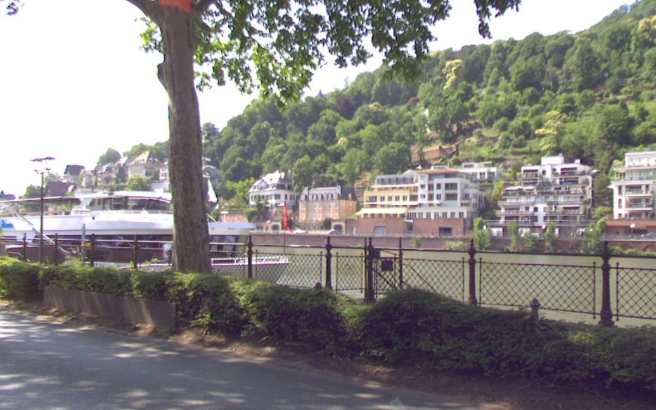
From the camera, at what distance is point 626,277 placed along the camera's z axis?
9143 millimetres

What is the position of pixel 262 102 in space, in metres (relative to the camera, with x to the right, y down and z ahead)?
(-2.25, -3.43, 21.88)

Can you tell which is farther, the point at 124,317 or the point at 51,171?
the point at 51,171

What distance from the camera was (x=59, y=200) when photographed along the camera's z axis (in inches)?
1726

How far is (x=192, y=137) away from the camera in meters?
12.4

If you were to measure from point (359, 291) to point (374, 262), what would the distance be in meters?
1.46

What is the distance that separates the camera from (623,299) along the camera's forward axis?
9.21m

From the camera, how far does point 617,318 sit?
927cm

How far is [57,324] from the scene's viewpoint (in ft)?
36.3

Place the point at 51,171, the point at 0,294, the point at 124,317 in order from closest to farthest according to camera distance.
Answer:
the point at 124,317, the point at 0,294, the point at 51,171

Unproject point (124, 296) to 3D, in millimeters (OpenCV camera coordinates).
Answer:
(-3404, 1492, 10659)

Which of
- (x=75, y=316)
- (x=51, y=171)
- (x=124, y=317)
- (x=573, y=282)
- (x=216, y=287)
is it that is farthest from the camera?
(x=51, y=171)

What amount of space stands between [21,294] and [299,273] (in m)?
5.77

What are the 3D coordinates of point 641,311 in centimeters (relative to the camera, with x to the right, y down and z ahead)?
(458, 151, 911)

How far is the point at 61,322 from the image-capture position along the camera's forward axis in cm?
1112

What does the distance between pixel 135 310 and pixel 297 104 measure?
1292 centimetres

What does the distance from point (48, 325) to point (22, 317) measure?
4.61 ft

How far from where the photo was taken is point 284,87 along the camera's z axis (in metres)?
21.7

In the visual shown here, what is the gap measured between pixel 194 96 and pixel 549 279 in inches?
293

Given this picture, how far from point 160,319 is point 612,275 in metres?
6.91

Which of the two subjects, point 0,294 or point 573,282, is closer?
point 573,282

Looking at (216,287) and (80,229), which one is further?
(80,229)

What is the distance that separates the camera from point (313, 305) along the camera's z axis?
7.55m
